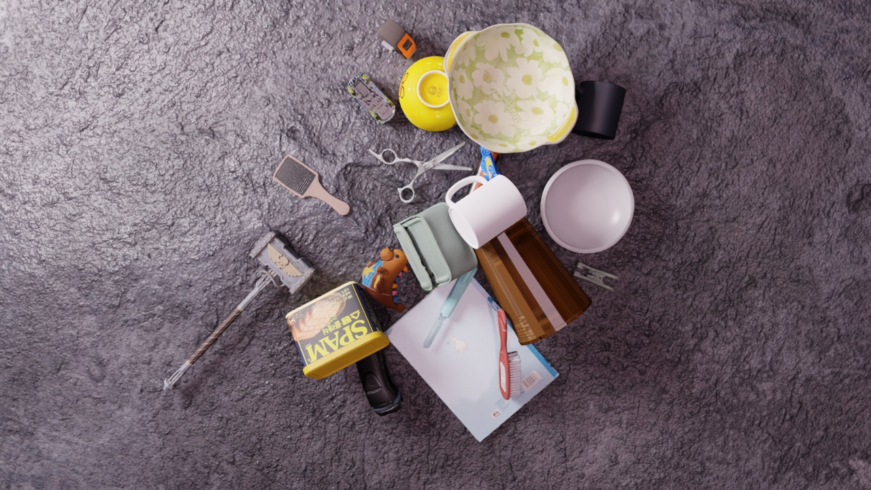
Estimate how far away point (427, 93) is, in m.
0.948
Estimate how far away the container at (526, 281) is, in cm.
98.8
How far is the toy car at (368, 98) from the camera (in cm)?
100.1
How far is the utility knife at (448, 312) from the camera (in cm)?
103.1
